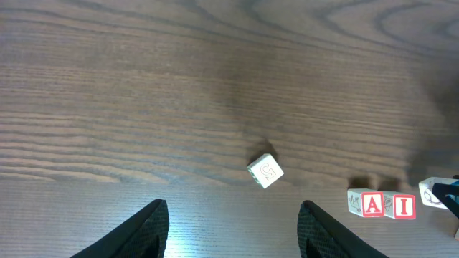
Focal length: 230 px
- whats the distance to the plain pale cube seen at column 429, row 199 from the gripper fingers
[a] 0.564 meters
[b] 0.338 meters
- [b] 0.338 meters
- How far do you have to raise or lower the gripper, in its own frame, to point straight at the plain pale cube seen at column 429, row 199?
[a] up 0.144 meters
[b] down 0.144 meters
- [b] down 0.144 meters
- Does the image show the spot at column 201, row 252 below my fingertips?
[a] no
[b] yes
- [b] yes
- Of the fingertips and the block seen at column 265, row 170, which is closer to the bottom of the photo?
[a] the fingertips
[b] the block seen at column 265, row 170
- [a] the fingertips
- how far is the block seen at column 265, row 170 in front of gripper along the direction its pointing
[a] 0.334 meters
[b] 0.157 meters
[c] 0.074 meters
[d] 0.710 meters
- [b] 0.157 meters
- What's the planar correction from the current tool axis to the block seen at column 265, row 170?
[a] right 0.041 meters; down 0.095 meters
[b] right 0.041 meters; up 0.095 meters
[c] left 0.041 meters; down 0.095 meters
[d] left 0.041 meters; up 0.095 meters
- [a] right 0.041 meters; down 0.095 meters
